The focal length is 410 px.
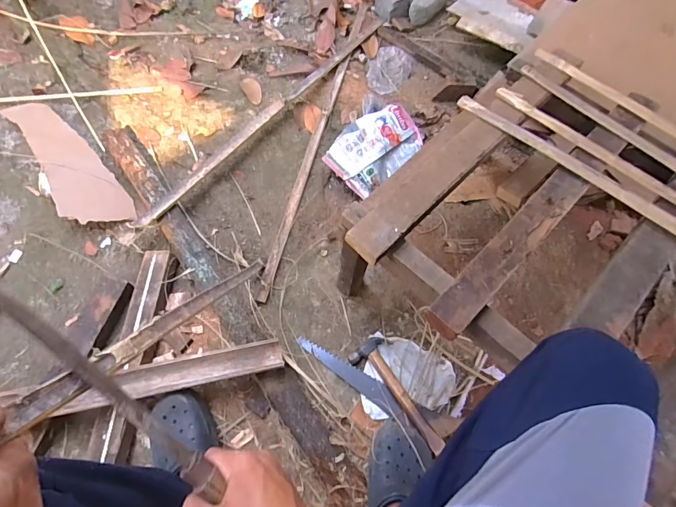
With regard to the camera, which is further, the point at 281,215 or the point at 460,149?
the point at 281,215

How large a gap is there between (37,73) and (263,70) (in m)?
0.659

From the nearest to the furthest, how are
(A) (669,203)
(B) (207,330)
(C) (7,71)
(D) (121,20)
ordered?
(A) (669,203), (B) (207,330), (C) (7,71), (D) (121,20)

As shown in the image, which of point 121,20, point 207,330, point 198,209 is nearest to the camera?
point 207,330

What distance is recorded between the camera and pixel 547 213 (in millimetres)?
684

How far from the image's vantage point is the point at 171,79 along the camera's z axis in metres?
1.145

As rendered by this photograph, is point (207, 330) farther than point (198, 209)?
No

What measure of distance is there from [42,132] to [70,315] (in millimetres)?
481

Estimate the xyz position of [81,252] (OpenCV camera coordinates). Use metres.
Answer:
(-0.606, -0.003, 0.926)

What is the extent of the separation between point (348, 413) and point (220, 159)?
2.213 feet

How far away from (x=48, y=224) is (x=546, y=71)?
114.5cm

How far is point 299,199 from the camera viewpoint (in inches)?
40.10

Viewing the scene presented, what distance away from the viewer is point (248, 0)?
4.314ft

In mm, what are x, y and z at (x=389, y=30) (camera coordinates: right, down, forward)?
(153, -688, 1269)

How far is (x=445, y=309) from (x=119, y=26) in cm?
132.8

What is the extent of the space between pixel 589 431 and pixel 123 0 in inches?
65.10

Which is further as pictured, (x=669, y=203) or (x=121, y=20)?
(x=121, y=20)

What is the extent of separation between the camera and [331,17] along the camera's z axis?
1.278 m

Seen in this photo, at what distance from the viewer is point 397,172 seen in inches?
31.03

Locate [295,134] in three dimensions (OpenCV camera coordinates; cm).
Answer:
(-12.1, -32.8, 112.2)

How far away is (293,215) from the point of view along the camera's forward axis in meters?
1.001

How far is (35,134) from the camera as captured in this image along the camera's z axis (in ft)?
3.211

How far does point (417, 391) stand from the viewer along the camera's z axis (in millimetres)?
856
